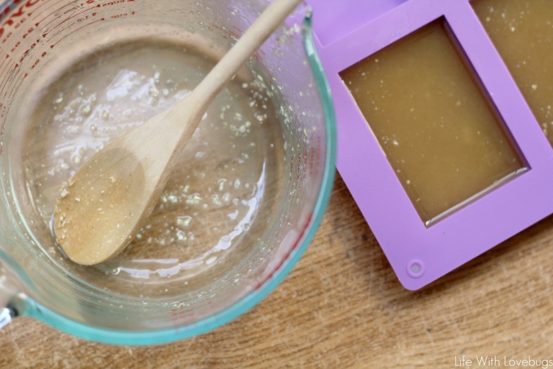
the honey soap mixture near column 200, row 175 width: 4.6 inches.
the poured soap in mold near column 433, row 120 width: 2.1 inches.
the poured soap in mold near column 433, row 120 max extent: 3.1 inches.
the poured soap in mold near column 433, row 120 camera depth: 15.0 inches.
depth of the honey soap mixture near column 200, row 175: 14.9 inches.
